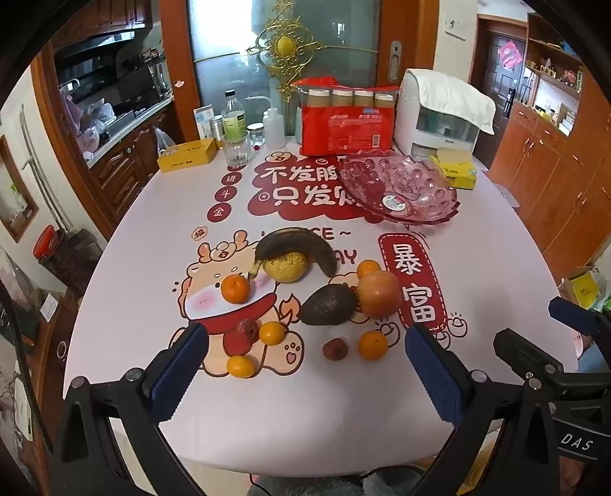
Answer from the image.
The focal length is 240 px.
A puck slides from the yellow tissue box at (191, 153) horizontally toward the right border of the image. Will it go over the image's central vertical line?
yes

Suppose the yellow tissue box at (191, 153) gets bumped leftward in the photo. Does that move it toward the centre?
no

